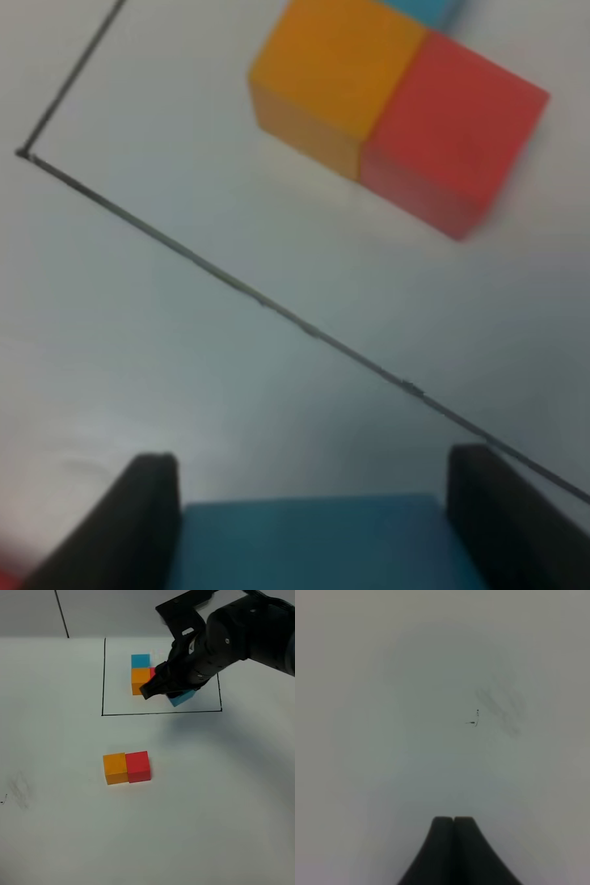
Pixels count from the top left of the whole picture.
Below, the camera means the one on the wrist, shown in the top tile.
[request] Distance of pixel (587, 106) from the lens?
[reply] approximately 27.5cm
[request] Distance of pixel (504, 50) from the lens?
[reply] approximately 27.8cm
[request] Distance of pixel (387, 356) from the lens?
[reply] approximately 25.8cm
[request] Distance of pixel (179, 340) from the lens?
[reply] approximately 26.0cm
